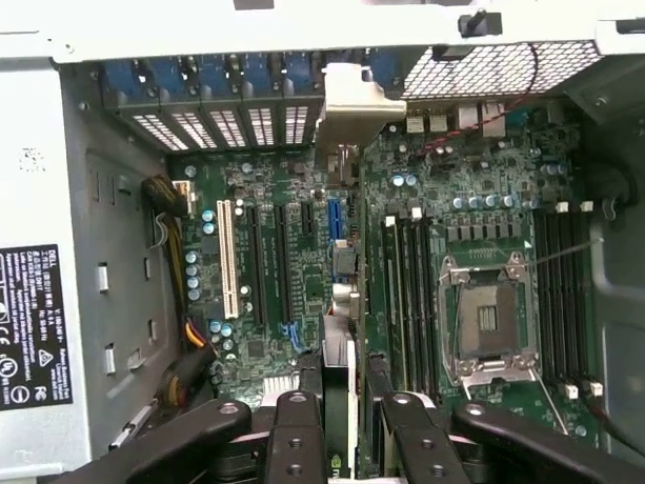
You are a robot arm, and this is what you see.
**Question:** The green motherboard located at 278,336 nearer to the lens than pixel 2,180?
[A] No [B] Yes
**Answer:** A

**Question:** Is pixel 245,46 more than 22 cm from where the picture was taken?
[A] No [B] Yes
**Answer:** A

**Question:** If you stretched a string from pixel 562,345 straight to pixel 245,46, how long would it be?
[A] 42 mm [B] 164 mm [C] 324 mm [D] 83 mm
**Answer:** C

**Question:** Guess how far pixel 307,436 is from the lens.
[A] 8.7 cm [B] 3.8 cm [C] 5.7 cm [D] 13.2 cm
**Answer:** A

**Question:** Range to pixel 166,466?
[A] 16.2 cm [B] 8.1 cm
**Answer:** B

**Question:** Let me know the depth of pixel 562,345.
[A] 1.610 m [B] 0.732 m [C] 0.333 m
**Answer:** C

